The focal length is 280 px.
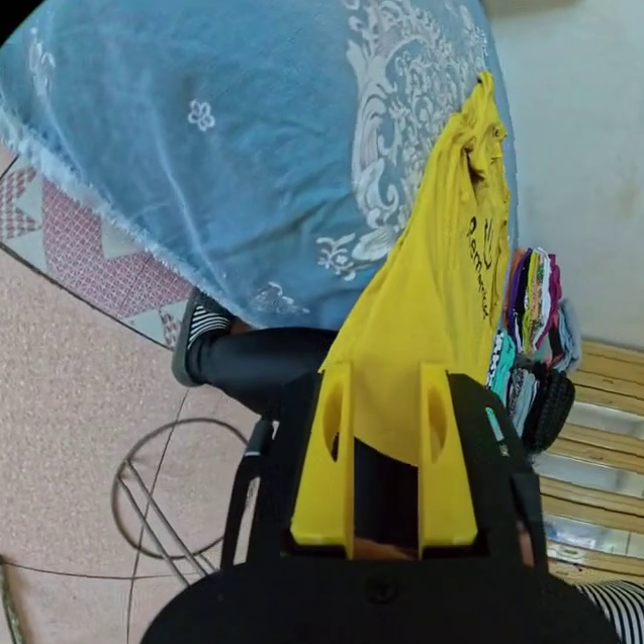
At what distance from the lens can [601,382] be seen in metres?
1.625

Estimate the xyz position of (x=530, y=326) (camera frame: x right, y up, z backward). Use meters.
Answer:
(1.089, 0.019, -1.241)

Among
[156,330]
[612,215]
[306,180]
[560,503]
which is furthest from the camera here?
[560,503]

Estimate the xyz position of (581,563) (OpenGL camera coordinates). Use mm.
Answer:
(1946, -1820, -997)

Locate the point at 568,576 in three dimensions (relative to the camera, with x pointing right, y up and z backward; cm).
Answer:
(183.8, -193.1, -100.1)

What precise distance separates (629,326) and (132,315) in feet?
10.150

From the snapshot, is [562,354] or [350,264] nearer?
[350,264]

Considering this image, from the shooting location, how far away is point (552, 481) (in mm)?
1549

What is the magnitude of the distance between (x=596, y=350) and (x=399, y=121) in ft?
9.297

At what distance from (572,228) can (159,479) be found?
7.823ft

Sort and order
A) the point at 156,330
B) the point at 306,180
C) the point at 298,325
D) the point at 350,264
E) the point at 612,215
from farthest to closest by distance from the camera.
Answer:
the point at 612,215 → the point at 156,330 → the point at 298,325 → the point at 350,264 → the point at 306,180

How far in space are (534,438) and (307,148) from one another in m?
1.816

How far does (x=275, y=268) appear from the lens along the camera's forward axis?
15.29 inches

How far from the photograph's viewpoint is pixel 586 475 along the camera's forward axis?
4.540ft

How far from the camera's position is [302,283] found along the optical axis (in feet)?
1.326

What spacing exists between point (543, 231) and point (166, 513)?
94.44 inches

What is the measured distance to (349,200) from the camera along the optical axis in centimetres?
27.0

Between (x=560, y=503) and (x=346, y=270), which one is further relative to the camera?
(x=560, y=503)

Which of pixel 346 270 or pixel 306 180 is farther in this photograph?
pixel 346 270

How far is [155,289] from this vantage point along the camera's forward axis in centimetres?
75.3

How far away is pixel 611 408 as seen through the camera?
1.471 meters

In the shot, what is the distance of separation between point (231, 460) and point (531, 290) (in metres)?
1.628

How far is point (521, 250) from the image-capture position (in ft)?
4.682
